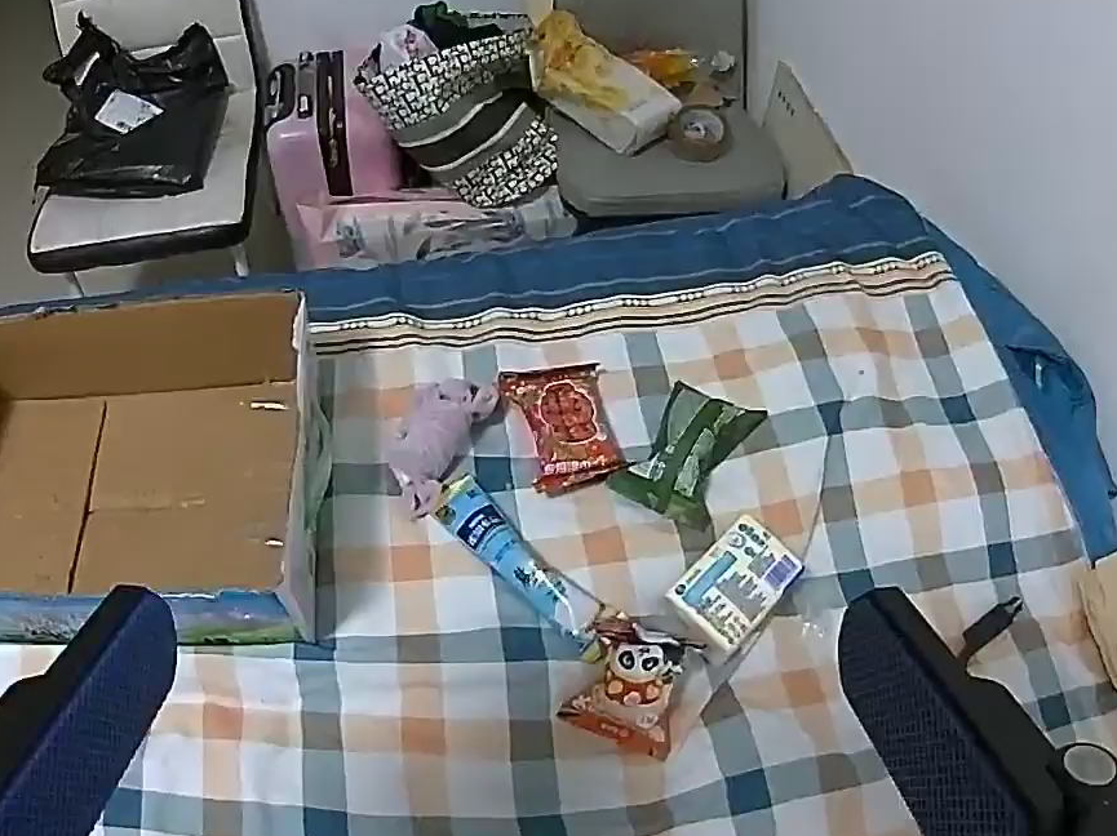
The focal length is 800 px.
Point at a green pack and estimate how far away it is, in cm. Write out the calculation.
Location: (703, 427)
Endpoints: (655, 510), (711, 397)
Size in the image = √((711 - 655)² + (510 - 397)²) = 126 px
Physical size ≈ 10.3 cm
Depth = focal length · physical size / size in the image = 800 · 10.3 / 126 = 65.4 cm
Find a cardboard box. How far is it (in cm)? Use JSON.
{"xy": [78, 452], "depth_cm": 64.1}
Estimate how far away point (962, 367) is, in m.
0.68
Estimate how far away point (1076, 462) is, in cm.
60.7
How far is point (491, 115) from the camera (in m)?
1.35
